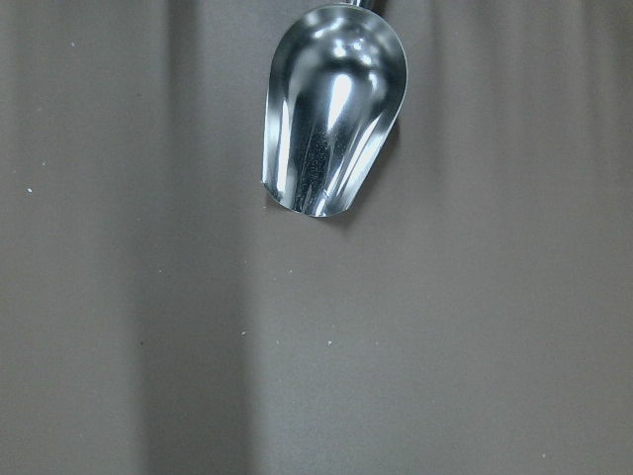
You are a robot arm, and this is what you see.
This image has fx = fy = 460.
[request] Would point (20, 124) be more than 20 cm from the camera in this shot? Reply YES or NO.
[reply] YES
